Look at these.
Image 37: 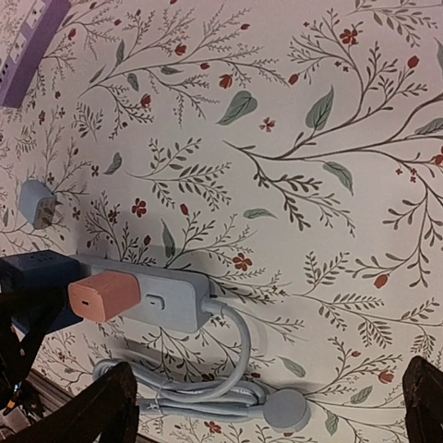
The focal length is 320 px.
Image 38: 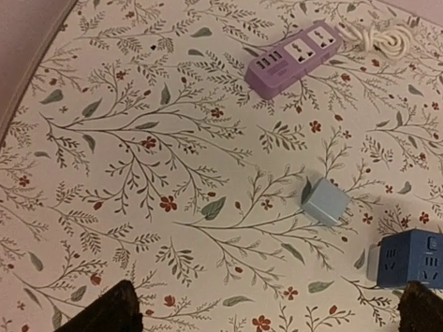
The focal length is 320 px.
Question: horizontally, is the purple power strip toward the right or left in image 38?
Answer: right

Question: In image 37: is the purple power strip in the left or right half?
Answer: left

